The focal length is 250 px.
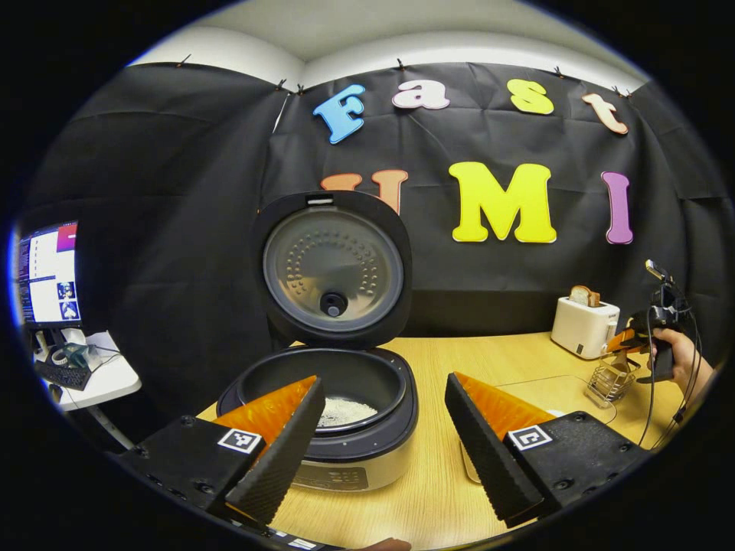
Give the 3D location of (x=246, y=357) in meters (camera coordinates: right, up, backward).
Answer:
(-0.481, -0.361, -0.824)

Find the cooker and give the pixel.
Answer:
(328, 413)

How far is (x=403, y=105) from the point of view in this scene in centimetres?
69.1

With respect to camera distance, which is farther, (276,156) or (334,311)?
(276,156)

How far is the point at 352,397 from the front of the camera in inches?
12.26

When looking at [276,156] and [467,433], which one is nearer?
[467,433]

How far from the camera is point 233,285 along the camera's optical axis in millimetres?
800

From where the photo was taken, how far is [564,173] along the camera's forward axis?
511 millimetres

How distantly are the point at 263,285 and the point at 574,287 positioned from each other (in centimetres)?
76.8

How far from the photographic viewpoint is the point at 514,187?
0.588 meters

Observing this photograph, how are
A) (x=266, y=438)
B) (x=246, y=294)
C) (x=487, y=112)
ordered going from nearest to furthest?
(x=266, y=438) → (x=487, y=112) → (x=246, y=294)

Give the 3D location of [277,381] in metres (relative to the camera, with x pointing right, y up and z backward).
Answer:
(-0.121, -0.156, -0.276)

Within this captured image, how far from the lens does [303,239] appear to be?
0.290 meters

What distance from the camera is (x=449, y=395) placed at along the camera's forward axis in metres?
0.124

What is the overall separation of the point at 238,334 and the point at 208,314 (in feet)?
0.479

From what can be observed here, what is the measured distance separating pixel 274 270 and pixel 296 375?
16.4 centimetres

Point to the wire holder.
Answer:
[609,379]

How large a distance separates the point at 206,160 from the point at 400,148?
715mm

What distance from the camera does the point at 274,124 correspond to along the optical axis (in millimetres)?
866
